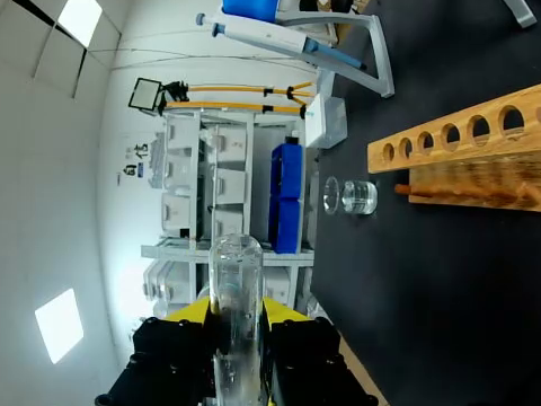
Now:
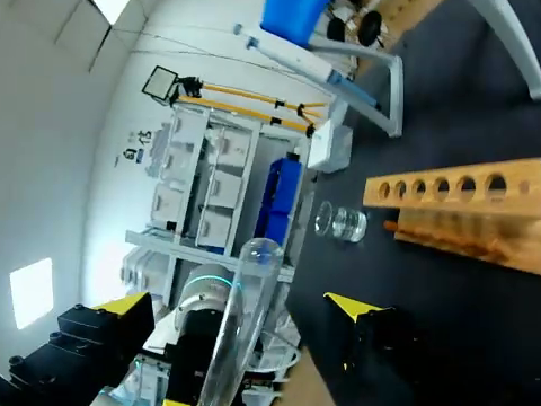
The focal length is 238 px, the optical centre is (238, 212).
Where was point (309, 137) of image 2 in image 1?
[303, 117]
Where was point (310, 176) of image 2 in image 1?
[312, 156]
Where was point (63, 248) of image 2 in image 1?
[83, 276]
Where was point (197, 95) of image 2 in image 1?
[185, 99]
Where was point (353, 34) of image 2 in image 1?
[326, 8]
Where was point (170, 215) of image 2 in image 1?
[182, 222]
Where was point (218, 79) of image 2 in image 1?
[202, 79]
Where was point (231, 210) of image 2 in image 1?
[241, 205]
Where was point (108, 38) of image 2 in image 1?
[86, 62]
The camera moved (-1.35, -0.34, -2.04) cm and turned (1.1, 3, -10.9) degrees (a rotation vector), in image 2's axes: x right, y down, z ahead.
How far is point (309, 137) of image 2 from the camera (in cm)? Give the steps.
Match in image 1: (303, 117)
Lens distortion: too large to triangulate
Depth by eye ~ 171.8 cm
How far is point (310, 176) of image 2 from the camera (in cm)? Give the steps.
Match in image 1: (312, 156)
Lens distortion: small
Corrected for the turn = (312, 156) rotated by (-1.1, -3, 10.9) degrees = (307, 175)
Shift in x = 307 - 310 = -3 px, too small to triangulate
Depth by eye ~ 218.2 cm
